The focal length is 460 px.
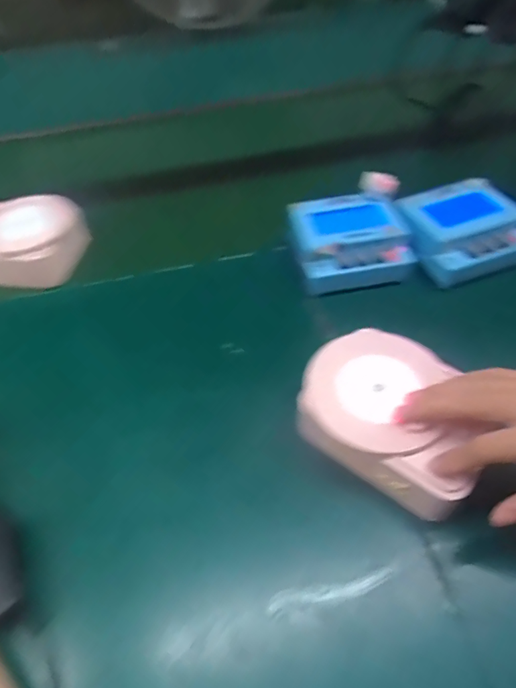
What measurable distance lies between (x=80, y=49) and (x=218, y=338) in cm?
92.8

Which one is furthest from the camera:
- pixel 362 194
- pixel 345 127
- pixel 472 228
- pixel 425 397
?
pixel 345 127

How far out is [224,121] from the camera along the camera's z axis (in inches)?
54.45

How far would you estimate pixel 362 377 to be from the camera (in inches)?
13.38

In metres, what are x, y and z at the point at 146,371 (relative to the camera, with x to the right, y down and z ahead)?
(-0.136, 0.034, 0.561)

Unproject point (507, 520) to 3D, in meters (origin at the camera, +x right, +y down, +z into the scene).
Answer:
(0.146, 0.103, 0.269)

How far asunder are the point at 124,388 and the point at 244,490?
19.8 centimetres

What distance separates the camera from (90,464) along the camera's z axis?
1.936 ft

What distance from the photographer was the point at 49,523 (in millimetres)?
583

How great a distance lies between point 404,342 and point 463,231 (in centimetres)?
15.9

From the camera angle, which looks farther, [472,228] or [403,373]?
[472,228]

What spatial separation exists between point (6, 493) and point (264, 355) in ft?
1.228

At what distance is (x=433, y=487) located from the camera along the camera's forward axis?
0.293 meters

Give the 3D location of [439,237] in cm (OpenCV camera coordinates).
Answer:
(17.5, -10.2, 44.3)

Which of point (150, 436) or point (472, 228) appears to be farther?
point (150, 436)

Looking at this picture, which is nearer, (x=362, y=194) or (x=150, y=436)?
(x=362, y=194)

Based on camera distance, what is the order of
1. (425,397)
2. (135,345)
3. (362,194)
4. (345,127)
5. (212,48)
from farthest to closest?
(212,48)
(345,127)
(135,345)
(362,194)
(425,397)

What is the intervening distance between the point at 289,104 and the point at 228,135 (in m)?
0.313

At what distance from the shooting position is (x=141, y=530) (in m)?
0.595

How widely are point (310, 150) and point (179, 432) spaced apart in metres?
0.465

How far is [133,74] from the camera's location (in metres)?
1.182

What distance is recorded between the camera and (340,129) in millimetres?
1100

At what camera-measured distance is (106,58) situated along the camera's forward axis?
1.068 metres
